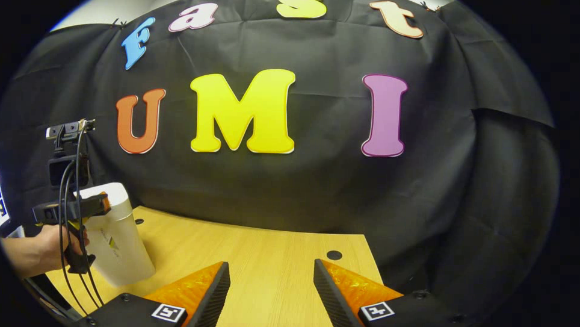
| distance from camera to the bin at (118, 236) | 274 mm |
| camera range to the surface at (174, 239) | 563 mm |
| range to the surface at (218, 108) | 552 mm |
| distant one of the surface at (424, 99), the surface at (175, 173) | The surface at (175, 173) |
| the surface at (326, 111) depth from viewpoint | 523 mm |
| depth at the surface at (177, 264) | 439 mm |
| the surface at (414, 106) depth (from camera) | 488 mm |
